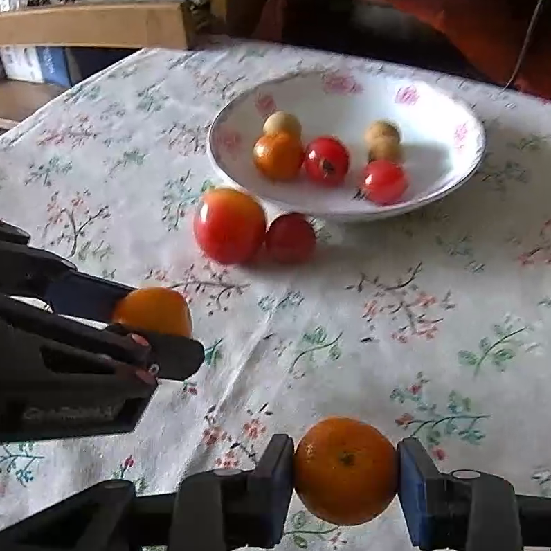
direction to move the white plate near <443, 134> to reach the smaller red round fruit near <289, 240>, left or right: left
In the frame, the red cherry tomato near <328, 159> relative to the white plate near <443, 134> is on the left.
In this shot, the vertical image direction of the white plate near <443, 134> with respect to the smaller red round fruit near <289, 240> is up.
